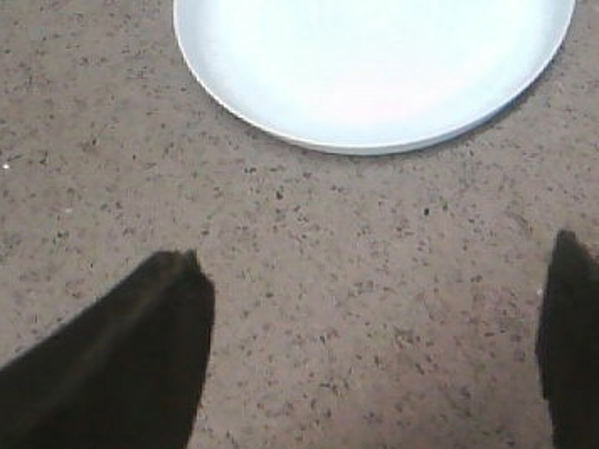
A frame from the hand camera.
Distance, pixel x=253, y=36 to pixel x=162, y=14 in cm? 5.2
Tell me how far into the scene pixel x=15, y=364 sits, measured from the camera. Use cm. 8.9
From where this photo was taken, how far away is pixel x=503, y=206 in cm? 32.3
Compare the depth of pixel x=559, y=15 and pixel x=162, y=14. Which is farther? pixel x=162, y=14
How far back from the lens is pixel x=197, y=135 in cm? 36.5
How do pixel x=253, y=36 and pixel x=559, y=189 compare, which is closer to the camera? pixel x=559, y=189
